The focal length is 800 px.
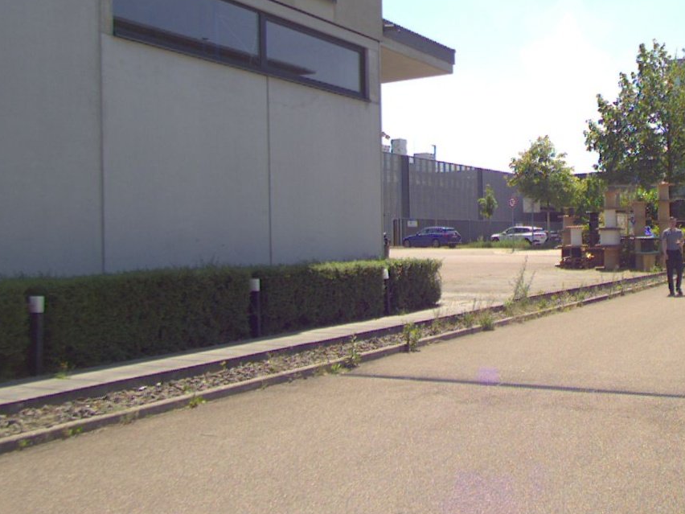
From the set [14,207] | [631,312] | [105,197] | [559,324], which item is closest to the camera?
[14,207]

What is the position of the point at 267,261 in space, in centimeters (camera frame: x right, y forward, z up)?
(-108, 1250, -7)

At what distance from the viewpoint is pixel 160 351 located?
9362mm

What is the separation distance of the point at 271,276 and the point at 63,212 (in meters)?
2.50

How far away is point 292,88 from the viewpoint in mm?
12989

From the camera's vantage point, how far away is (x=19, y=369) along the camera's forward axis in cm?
830

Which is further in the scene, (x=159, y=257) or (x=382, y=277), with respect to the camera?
(x=382, y=277)

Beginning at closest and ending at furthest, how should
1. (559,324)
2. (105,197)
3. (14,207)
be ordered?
(14,207), (105,197), (559,324)

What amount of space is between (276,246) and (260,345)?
350cm

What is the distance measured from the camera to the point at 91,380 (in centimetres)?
757

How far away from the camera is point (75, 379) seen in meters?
7.70

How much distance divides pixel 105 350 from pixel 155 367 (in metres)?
0.89

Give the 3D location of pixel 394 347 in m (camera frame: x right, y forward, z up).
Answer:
(0.69, 10.24, -1.10)

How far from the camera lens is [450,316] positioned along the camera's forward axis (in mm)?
12373

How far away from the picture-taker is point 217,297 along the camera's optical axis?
9975 mm

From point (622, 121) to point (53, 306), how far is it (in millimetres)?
33753

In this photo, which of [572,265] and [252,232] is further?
[572,265]

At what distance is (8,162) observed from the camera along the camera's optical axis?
9374mm

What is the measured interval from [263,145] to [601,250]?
60.7 feet

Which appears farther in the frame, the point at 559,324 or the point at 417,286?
the point at 417,286

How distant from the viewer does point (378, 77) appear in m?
18.2

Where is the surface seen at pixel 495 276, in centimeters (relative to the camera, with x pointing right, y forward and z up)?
(435, 2228, -54)

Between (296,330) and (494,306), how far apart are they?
12.6 feet
